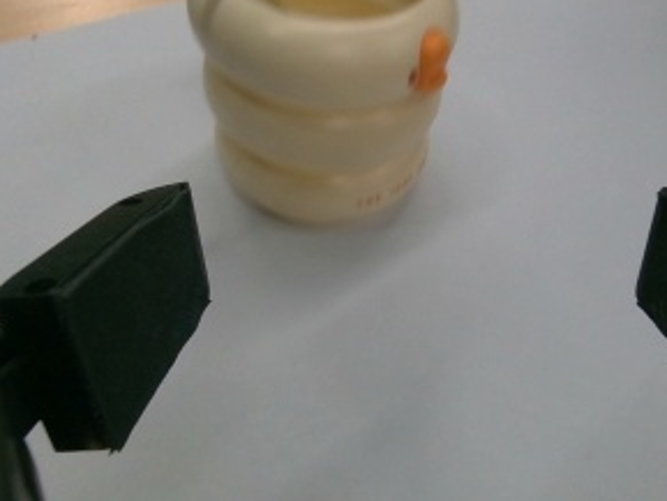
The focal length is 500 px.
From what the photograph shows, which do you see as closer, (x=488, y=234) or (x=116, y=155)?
(x=488, y=234)

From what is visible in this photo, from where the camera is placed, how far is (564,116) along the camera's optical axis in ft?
0.97

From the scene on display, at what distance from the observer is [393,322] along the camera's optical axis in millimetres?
211

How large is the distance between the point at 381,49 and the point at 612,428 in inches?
6.58

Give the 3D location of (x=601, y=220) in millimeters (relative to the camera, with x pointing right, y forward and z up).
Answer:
(140, 247, 16)

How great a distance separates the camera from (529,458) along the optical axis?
0.18 m

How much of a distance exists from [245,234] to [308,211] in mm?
32

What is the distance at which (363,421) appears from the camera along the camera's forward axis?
18.7 cm

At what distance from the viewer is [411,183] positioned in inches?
9.29

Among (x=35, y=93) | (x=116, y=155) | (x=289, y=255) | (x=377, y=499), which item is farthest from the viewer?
(x=35, y=93)

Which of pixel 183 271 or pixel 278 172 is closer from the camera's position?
pixel 183 271

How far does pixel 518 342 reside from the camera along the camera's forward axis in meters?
0.20

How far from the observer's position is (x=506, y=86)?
30.9 cm

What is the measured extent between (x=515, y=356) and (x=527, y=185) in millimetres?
102

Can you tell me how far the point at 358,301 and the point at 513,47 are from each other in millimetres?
230

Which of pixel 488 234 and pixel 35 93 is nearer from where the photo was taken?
pixel 488 234

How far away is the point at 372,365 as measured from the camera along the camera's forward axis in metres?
0.20

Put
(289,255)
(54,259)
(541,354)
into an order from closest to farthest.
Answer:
1. (54,259)
2. (541,354)
3. (289,255)

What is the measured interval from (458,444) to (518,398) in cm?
3.2

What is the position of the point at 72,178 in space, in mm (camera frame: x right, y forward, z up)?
(-121, 250, 33)

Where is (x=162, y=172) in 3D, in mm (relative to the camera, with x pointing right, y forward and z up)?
(-82, 255, 38)

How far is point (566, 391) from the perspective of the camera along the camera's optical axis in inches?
7.62

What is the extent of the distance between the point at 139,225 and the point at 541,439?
167mm
